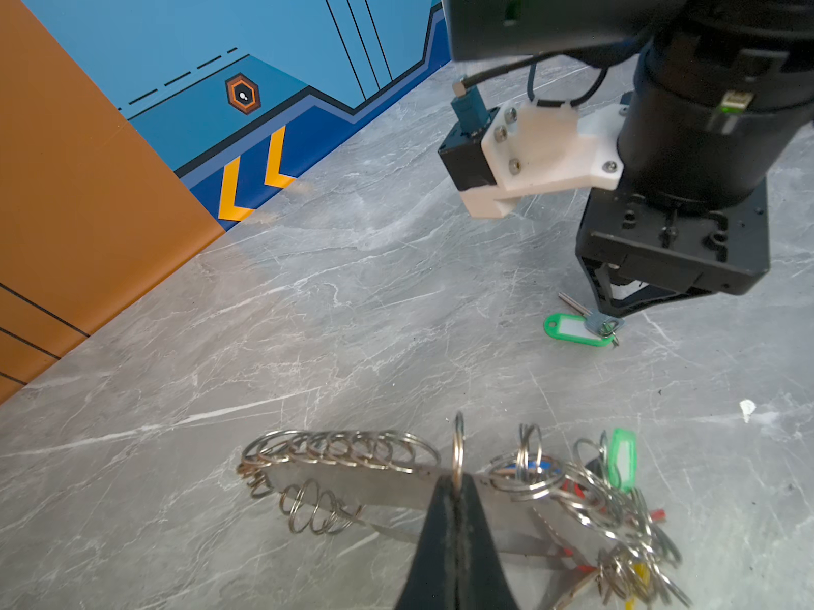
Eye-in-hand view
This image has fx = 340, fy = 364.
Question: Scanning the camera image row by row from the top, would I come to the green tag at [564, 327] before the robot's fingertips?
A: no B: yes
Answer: B

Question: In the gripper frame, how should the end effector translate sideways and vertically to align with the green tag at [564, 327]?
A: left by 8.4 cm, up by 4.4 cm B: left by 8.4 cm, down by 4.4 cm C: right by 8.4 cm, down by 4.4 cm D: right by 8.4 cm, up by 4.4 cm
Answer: C

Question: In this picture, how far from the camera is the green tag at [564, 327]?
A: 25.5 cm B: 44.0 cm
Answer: A

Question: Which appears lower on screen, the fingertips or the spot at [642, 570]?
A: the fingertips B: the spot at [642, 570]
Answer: B

